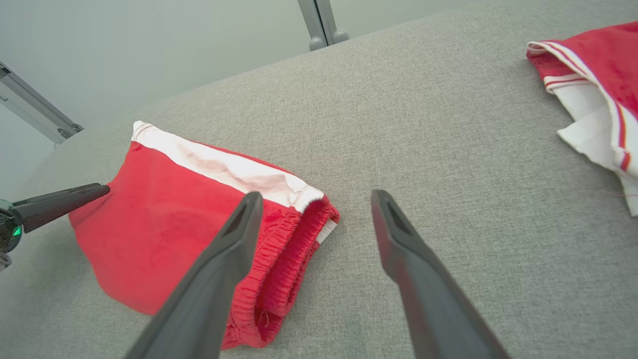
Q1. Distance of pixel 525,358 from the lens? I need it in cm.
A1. about 15.2 cm

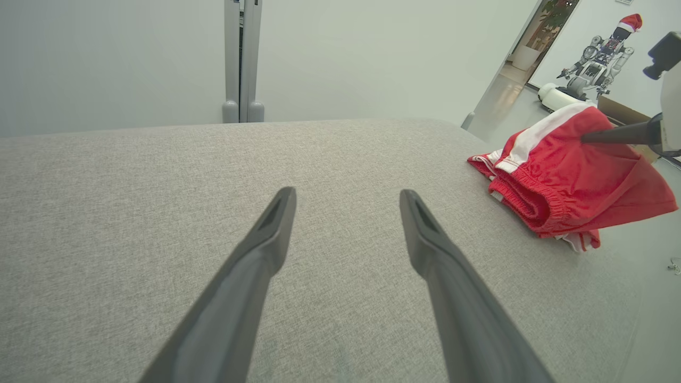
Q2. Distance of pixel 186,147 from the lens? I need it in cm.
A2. about 29.5 cm

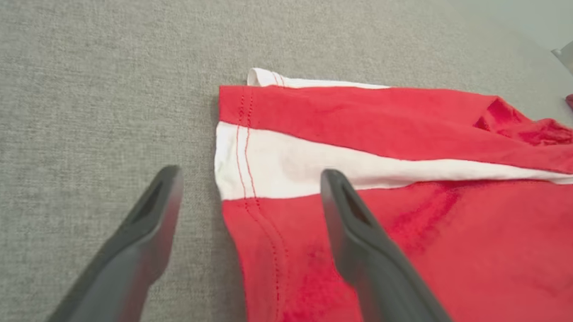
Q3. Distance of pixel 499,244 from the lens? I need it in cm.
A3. about 19.4 cm

